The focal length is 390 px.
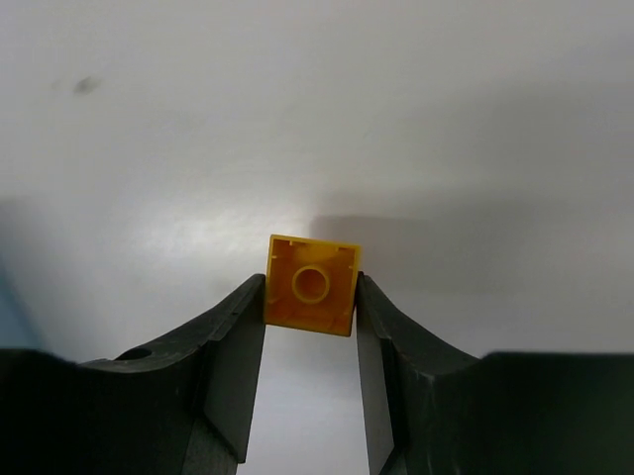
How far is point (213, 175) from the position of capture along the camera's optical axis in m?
0.183

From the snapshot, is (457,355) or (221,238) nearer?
(457,355)

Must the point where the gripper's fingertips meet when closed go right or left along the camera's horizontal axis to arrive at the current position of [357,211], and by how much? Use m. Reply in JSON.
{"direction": "right", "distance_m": 0.020}

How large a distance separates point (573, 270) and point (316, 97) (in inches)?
5.36

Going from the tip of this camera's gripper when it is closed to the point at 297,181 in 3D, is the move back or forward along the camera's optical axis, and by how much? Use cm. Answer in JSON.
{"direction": "forward", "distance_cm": 3.0}

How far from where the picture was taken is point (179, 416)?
0.060m

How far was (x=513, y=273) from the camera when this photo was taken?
171 mm

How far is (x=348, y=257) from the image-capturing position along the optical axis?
13.7cm

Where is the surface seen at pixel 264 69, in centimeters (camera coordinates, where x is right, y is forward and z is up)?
(-2.8, 17.6, 7.5)

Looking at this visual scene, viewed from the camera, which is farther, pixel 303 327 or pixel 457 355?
pixel 303 327

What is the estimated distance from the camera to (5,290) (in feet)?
0.655

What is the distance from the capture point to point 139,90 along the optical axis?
18.4 centimetres

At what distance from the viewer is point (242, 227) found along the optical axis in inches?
7.25

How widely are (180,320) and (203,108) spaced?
10.3cm

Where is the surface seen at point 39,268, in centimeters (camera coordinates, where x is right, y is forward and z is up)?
(-14.9, 19.9, -1.8)

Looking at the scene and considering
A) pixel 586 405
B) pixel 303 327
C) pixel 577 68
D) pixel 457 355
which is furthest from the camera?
pixel 577 68

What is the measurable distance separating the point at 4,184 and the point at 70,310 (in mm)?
73

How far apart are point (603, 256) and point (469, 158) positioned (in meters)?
0.072

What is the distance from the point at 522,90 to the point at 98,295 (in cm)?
22.2

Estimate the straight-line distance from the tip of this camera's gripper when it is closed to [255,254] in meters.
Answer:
0.046

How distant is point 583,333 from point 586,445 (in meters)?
0.172

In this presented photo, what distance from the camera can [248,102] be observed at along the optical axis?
17.8 cm

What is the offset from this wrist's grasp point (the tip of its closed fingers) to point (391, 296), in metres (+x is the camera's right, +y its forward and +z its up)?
(0.036, 0.030, -0.009)

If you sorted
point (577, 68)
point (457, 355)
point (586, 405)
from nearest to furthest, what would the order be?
point (586, 405) < point (457, 355) < point (577, 68)

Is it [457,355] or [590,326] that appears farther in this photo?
[590,326]

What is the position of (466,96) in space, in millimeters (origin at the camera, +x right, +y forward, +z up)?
(60, 166, 60)

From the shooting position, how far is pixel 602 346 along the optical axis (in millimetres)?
169
